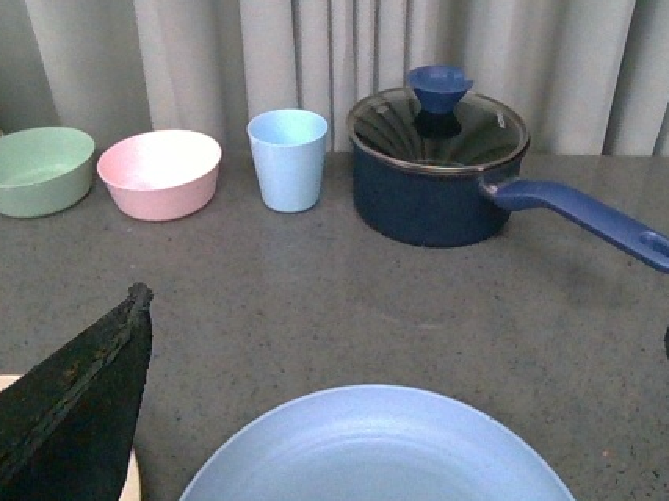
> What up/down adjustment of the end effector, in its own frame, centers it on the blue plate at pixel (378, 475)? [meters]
down: 0.268 m
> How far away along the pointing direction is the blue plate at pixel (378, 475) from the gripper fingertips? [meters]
0.153 m
